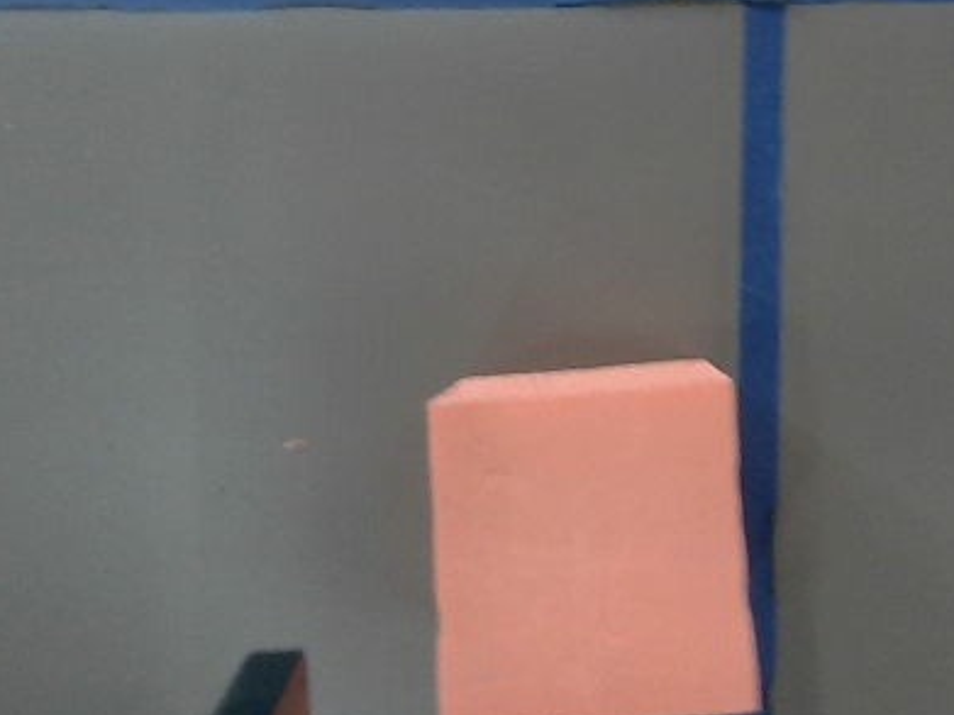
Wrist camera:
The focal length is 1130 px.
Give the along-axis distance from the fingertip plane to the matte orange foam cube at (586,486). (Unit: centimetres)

about 5.3 centimetres

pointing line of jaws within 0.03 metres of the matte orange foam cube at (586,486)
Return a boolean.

true

